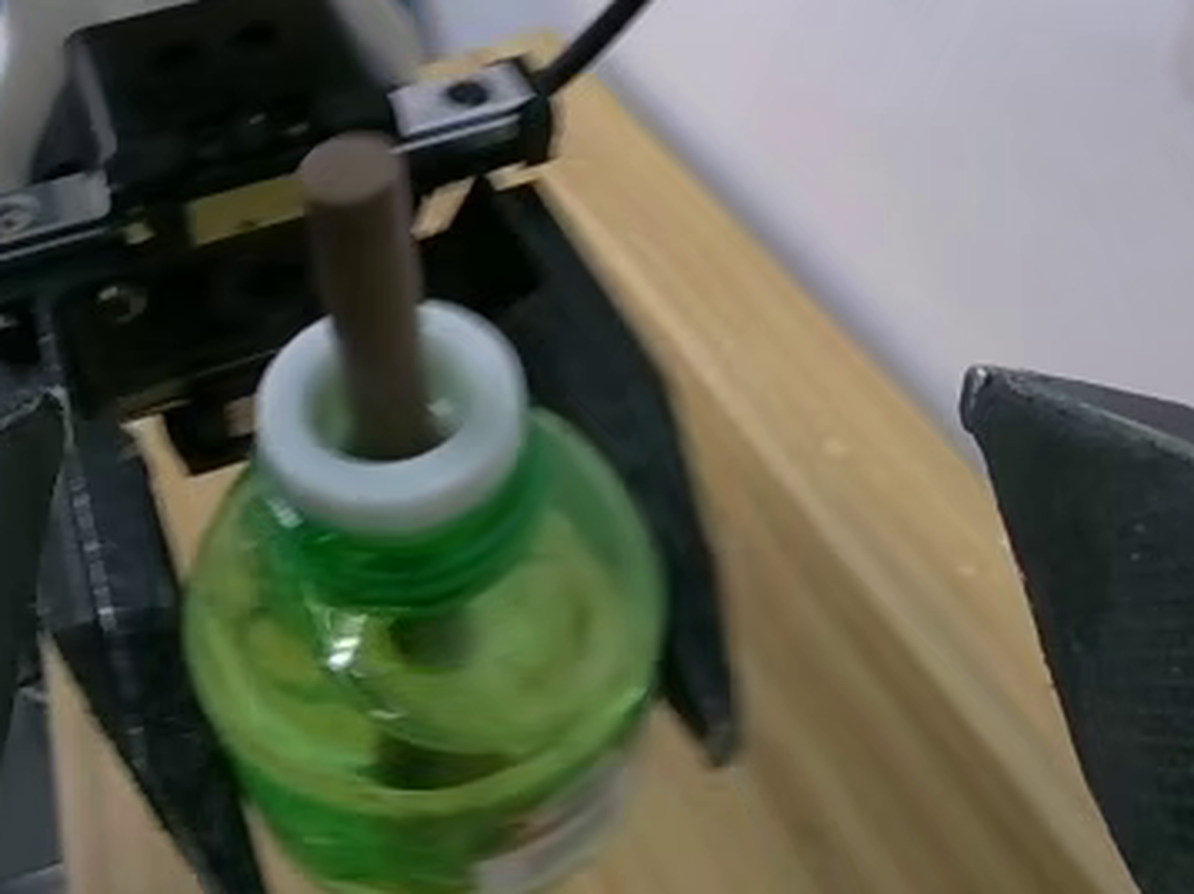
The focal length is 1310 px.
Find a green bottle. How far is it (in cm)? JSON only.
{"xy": [421, 635], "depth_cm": 11.7}
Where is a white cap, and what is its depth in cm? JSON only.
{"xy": [471, 368], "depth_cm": 11.4}
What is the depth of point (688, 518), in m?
0.15
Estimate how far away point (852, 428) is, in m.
0.45
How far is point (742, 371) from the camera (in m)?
0.48
